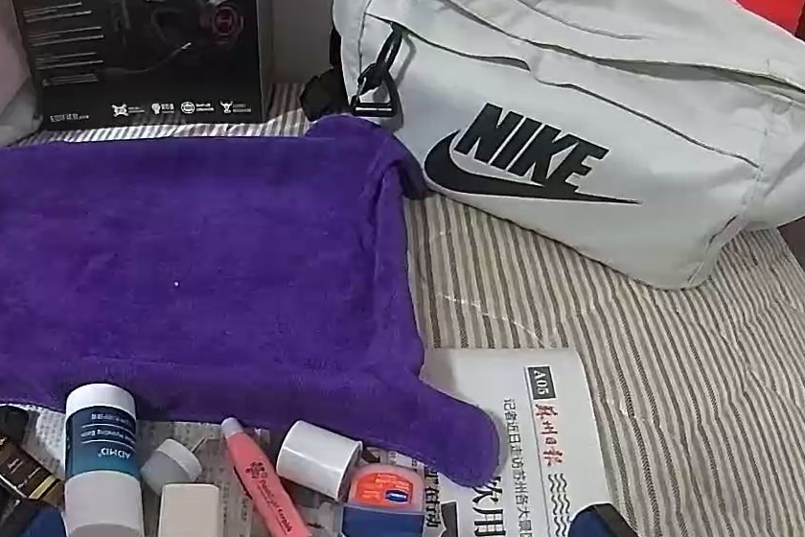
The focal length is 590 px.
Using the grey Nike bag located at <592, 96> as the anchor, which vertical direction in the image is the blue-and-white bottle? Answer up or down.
down
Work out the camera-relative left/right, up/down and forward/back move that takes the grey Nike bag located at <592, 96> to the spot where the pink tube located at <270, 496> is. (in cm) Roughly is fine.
18 cm left; 21 cm down; 5 cm back
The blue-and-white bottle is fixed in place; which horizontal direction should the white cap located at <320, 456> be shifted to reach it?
left
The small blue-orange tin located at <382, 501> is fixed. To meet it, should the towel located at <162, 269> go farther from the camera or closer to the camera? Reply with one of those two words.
closer
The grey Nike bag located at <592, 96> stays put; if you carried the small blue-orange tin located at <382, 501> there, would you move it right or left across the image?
right
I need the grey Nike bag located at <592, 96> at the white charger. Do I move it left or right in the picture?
left
